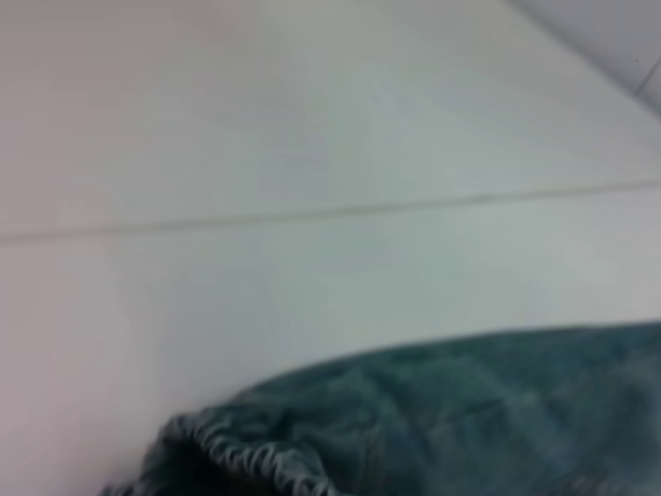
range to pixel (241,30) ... 659 mm
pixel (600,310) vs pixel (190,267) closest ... pixel (190,267)
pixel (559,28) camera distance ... 1021 mm
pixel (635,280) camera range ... 550 mm
